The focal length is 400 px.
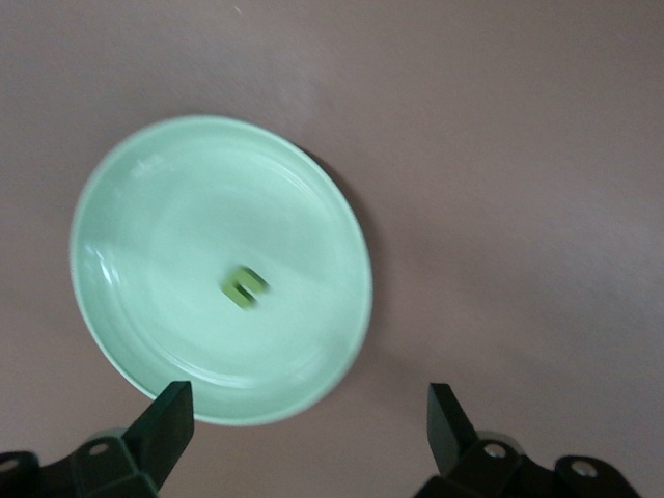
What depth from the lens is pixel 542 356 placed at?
0.847ft

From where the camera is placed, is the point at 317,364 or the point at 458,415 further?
the point at 317,364

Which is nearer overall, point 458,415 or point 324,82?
point 458,415

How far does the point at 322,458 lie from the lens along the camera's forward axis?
299 mm

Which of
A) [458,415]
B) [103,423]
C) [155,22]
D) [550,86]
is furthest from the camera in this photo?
[103,423]

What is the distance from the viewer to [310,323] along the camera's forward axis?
269 mm

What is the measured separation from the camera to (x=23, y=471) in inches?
3.75

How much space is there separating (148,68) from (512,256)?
0.850 feet

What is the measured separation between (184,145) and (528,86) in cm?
20.7

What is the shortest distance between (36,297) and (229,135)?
0.21 m

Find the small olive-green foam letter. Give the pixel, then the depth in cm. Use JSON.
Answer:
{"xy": [243, 285], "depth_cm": 27.0}

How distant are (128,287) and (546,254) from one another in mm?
279

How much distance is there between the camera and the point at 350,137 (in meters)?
0.25

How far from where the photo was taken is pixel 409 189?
0.814 ft

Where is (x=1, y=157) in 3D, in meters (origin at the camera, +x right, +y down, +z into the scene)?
(-0.239, -0.069, 0.286)

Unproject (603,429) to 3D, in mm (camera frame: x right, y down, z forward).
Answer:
(176, 116, 262)

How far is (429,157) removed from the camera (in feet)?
0.80

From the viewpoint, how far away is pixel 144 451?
11.4cm
